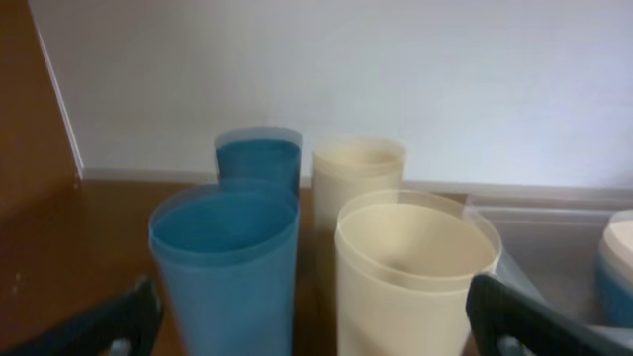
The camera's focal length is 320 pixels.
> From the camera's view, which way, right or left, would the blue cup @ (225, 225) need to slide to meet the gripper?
right
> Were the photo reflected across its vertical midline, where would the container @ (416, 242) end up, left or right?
left
